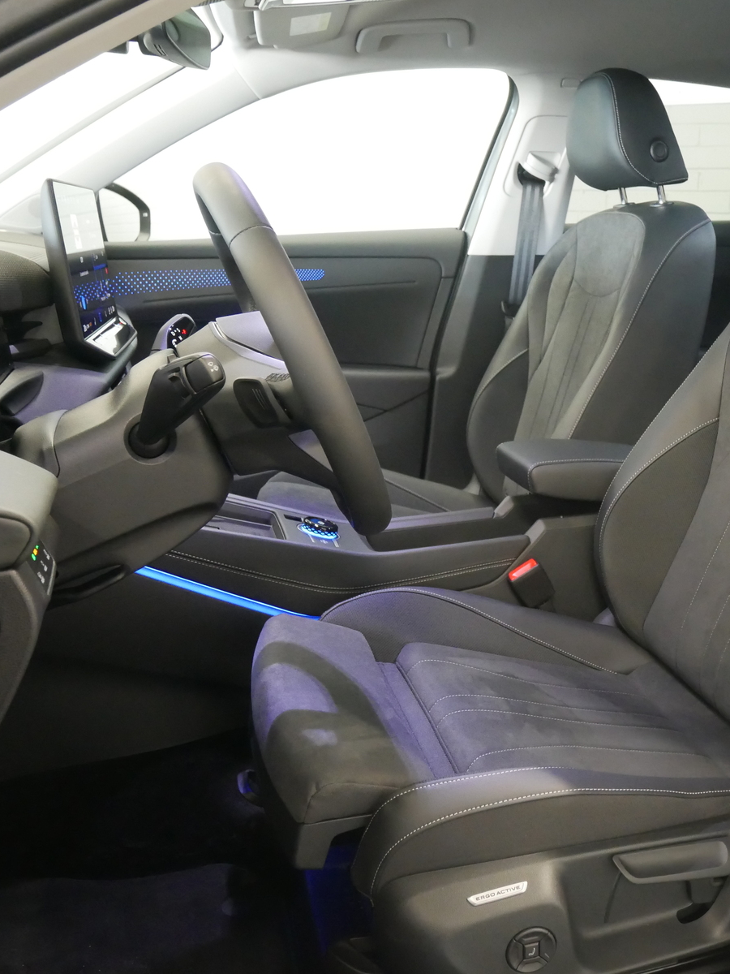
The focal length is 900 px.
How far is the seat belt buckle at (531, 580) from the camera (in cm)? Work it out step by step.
Edge pixels: (518, 564), (542, 605)
True span ≈ 6.9 cm
Apparent span = √((542 - 518)² + (605 - 564)²) = 48 px
Depth = focal length · true span / apparent span = 900 · 6.9 / 48 = 129.4 cm
